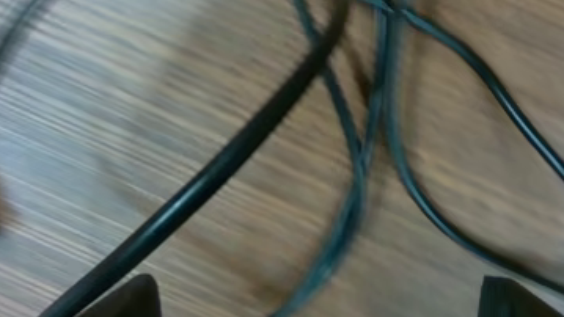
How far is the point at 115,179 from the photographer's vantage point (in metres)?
0.166

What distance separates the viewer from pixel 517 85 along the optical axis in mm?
132

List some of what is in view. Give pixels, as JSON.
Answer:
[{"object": "cables", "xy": [369, 7]}]

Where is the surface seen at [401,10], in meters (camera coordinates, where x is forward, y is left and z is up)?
(0.132, -0.032, 0.040)

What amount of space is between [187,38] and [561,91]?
10.5 cm

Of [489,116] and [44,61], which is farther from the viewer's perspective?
[44,61]

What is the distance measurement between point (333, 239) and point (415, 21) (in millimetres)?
69

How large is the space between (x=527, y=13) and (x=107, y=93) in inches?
4.81

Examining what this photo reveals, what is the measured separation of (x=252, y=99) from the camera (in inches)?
5.85

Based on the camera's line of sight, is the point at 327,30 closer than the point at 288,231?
Yes

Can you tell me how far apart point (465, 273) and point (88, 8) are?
13.6cm

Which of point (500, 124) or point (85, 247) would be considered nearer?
point (500, 124)

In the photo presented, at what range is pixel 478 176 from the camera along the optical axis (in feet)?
0.466

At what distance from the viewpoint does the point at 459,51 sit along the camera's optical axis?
13.2cm

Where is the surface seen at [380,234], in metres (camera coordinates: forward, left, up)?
(0.153, -0.030, -0.023)

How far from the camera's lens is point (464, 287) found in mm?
153

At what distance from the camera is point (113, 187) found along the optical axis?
0.167 m

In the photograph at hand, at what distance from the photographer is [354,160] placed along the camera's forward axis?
14.8 centimetres
